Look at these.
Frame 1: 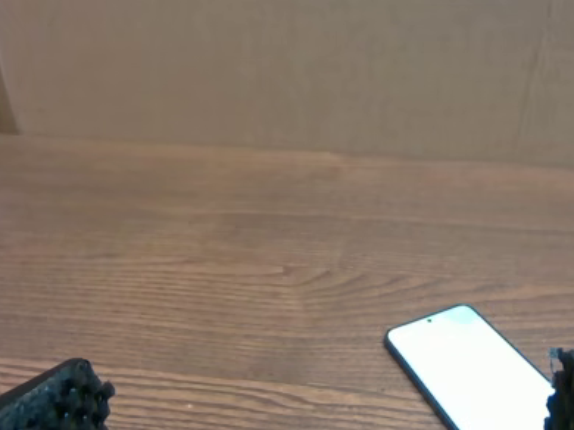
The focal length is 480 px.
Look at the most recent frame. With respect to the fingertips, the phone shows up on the right side of the frame.
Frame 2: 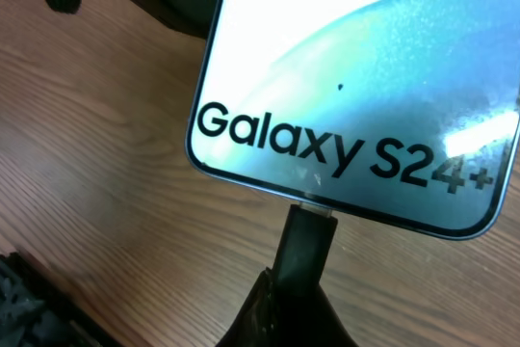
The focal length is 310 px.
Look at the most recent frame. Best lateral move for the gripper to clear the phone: left.
